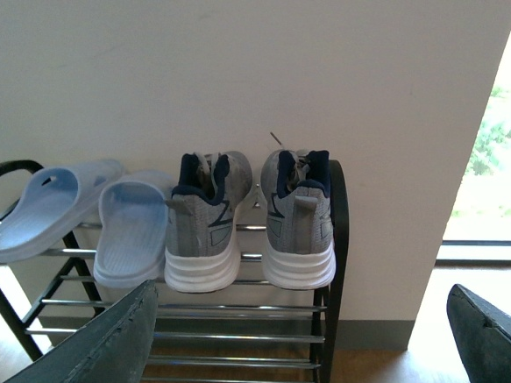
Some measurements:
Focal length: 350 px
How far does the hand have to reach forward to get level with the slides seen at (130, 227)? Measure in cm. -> 29.4 cm
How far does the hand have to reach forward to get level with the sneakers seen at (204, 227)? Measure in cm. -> 20.3 cm
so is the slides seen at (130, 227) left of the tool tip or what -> yes
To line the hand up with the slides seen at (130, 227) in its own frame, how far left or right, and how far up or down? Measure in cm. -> left by 19.0 cm, down by 16.3 cm
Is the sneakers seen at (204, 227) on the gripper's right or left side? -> left
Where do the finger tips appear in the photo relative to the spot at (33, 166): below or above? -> below
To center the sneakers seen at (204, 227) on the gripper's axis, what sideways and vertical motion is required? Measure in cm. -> left by 7.4 cm, down by 10.5 cm
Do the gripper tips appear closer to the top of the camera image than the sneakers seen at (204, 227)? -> no
